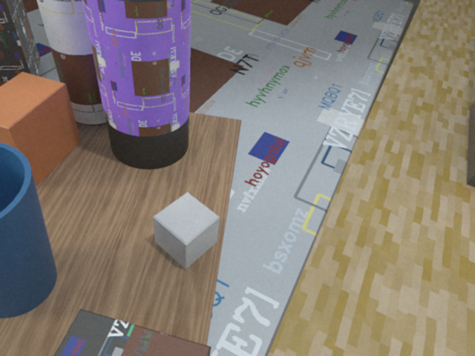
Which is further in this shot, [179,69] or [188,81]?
[188,81]

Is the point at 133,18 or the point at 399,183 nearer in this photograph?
the point at 133,18

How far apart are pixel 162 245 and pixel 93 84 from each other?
169 mm

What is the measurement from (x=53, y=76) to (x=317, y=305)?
847 mm

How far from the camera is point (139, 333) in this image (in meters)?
0.170

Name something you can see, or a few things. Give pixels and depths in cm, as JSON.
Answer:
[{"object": "box", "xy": [38, 122], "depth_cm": 28.5}]

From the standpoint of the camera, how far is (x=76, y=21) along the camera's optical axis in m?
0.290

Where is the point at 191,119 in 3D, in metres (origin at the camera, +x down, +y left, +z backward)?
(-0.065, 0.050, -0.394)

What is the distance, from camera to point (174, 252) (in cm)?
26.3

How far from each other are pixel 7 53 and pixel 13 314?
0.279 m

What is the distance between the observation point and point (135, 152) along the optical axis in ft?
1.045

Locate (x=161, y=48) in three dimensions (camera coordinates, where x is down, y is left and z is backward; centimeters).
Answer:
(-9.2, 5.4, -25.5)

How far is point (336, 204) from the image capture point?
1.247 m

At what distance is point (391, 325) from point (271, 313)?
34.04 inches

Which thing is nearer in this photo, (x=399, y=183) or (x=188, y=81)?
(x=188, y=81)

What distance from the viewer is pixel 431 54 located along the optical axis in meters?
2.194

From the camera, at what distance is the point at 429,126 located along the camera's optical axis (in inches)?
64.77

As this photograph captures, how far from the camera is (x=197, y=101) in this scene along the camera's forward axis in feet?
1.378
